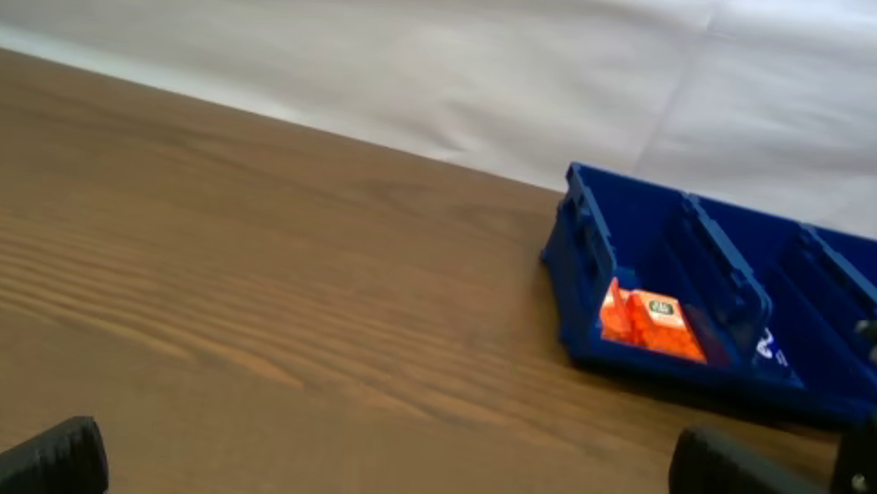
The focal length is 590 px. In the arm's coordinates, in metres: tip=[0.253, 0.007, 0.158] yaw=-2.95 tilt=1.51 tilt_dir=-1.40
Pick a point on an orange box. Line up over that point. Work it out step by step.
Orange box: at (660, 324)
Going straight down, the gripper lands: below the picture
Offset right in the picture: about 0.206 m
Offset up in the picture: about 0.250 m
Picture right, in the arm's axes = (cos(yaw), sin(yaw)) = (cos(-2.95), sin(-2.95)) = (-0.982, -0.190)
Picture up, in the arm's axes = (-sin(yaw), cos(yaw)) = (0.190, -0.982)
Move = offset right * picture right + offset up * picture up = 0.206 * (-0.982, -0.190) + 0.250 * (0.190, -0.982) = (-0.155, -0.285) m
New position = tip + move = (0.253, 0.007) + (-0.155, -0.285) = (0.098, -0.278) m
Length of the move = sqrt((-0.155)^2 + (-0.285)^2) = 0.324 m
Lined up to begin with (within 0.02 m)? 0.324 >= 0.02, so no
